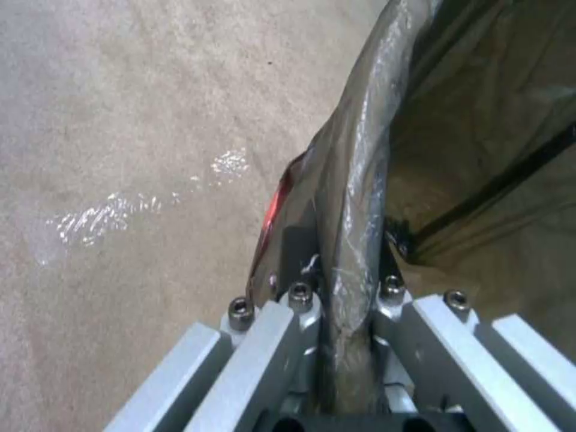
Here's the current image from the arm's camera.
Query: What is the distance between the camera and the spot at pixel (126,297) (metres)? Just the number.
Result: 0.366
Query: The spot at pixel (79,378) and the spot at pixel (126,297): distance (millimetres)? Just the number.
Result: 79
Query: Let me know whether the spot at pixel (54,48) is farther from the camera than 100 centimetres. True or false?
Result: false
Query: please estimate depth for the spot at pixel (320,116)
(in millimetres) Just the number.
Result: 621
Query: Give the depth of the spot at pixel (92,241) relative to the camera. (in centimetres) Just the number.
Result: 37.3
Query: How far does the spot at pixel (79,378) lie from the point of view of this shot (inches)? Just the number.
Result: 12.7
